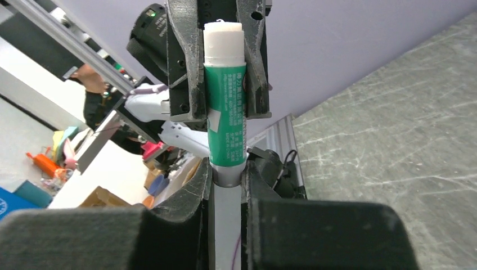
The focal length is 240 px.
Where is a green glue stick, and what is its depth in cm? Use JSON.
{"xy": [224, 56], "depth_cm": 10.1}
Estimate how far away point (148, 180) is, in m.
3.019
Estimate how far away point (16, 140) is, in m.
2.503
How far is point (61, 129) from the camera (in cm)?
293.0
